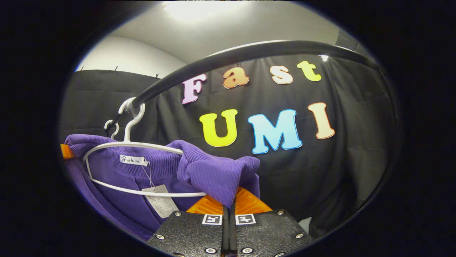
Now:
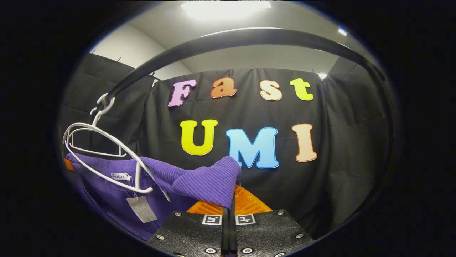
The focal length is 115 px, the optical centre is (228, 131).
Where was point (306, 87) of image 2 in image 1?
[313, 69]
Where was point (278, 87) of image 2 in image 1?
[287, 71]
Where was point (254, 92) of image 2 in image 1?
[266, 78]
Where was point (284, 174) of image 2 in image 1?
[308, 152]
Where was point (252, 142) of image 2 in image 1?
[274, 126]
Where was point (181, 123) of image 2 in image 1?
[201, 118]
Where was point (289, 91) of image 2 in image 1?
[298, 73]
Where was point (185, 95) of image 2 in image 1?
[198, 90]
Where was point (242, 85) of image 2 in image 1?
[252, 73]
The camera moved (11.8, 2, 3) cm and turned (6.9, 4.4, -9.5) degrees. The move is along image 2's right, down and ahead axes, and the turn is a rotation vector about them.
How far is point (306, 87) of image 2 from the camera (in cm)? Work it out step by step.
Same point in image 1: (313, 69)
Lens distortion: too large to triangulate
Depth by eye ≈ 86.8 cm
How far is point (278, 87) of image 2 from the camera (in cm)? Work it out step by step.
Same point in image 1: (287, 71)
Lens distortion: too large to triangulate
Depth by eye ≈ 93.1 cm
